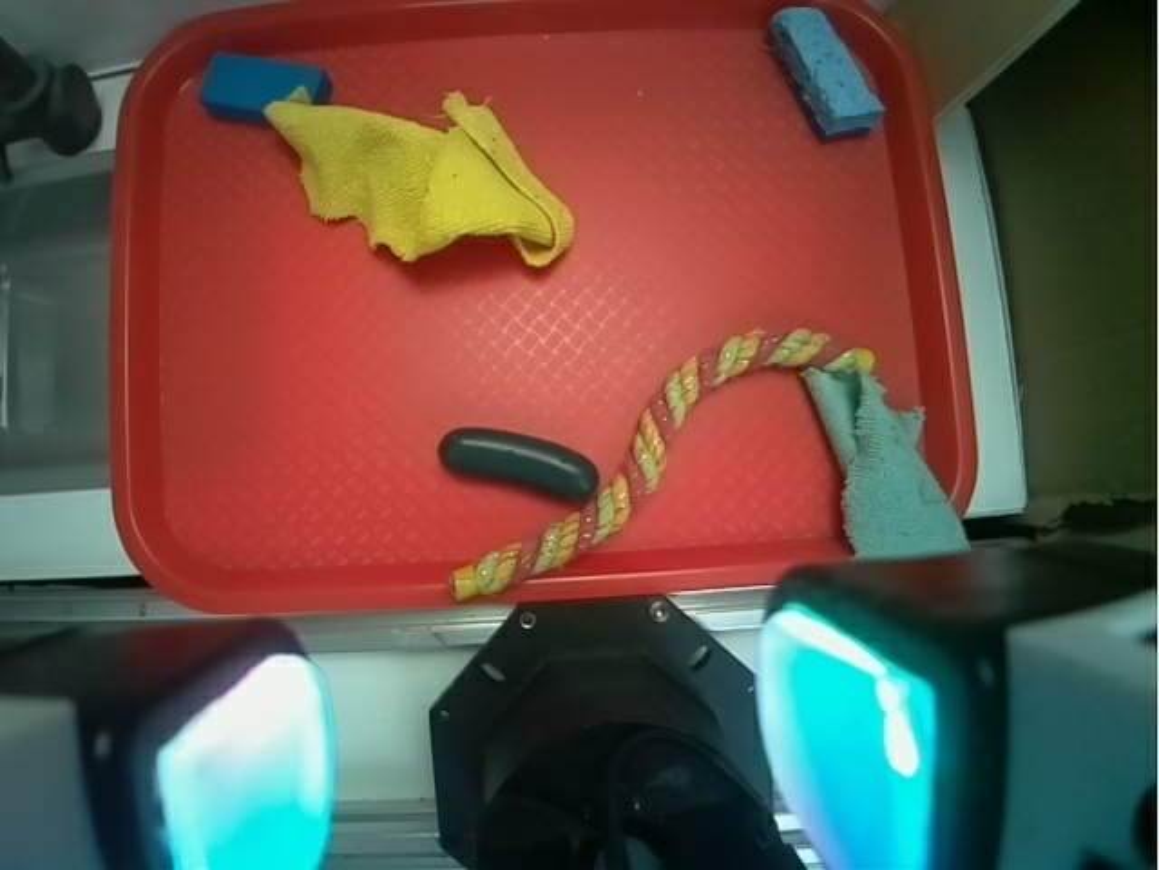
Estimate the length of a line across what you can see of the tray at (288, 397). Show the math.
True size ≈ 44.2 cm
Edge pixels: (112, 315), (954, 275)
Size in the image = sqrt((954 - 112)^2 + (315 - 275)^2) = 843 px
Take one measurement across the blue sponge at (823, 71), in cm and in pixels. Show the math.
True size ≈ 3.4 cm
Edge pixels: (795, 89), (851, 55)
Size in the image = sqrt((851 - 795)^2 + (89 - 55)^2) = 66 px
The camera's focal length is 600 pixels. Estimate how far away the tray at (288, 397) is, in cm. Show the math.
Distance from the camera = focal length * true size / size in the image = 600 * 44.2 / 843 = 31.5 cm
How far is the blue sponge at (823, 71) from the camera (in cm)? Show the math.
Distance from the camera = focal length * true size / size in the image = 600 * 3.4 / 66 = 30.9 cm
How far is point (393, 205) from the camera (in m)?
0.301
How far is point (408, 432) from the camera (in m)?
0.308
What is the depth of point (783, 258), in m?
0.316
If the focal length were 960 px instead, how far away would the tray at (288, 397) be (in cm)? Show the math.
Distance from the camera = focal length * true size / size in the image = 960 * 44.2 / 843 = 50.3 cm
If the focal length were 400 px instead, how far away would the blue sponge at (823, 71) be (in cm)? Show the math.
Distance from the camera = focal length * true size / size in the image = 400 * 3.4 / 66 = 20.6 cm
